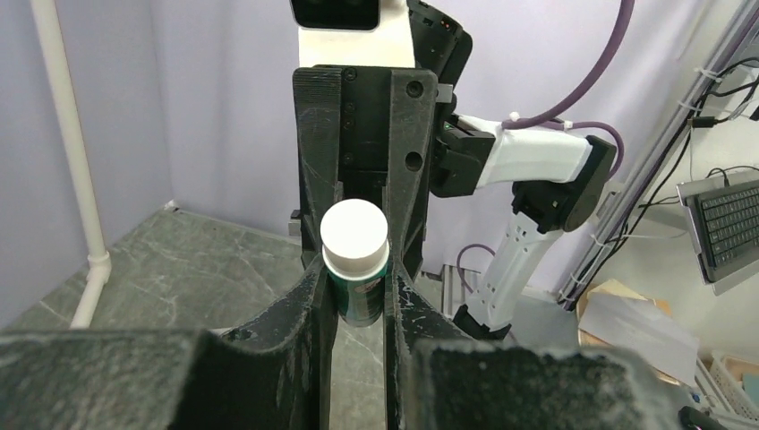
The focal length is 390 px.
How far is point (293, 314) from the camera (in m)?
0.089
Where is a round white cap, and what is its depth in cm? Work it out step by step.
Pixel: (354, 221)
Opposite edges: (351, 199), (357, 277)
Size in the image = sqrt((357 - 351)^2 + (277 - 199)^2) = 78 px
True size ≈ 2.3 cm
Distance from the camera = focal length * true size / size in the image = 390 * 2.3 / 78 = 11.5 cm
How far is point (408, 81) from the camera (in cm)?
17.9
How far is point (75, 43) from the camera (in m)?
0.617
